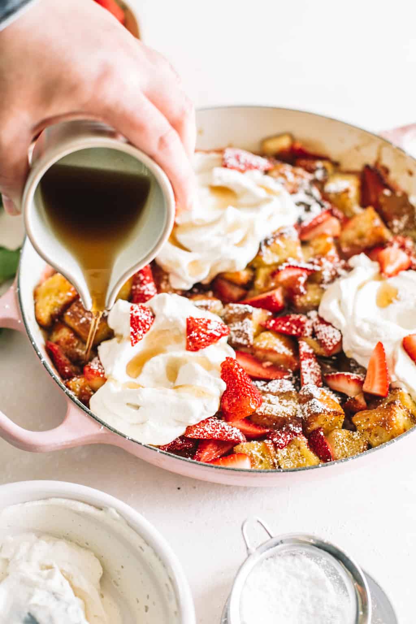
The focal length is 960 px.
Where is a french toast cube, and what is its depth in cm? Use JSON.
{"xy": [52, 299], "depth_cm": 63.3}
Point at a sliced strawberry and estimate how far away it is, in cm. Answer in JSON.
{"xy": [237, 392], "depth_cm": 57.6}
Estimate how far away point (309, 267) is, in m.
0.67
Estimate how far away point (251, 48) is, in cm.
85.1
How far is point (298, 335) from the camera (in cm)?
63.8
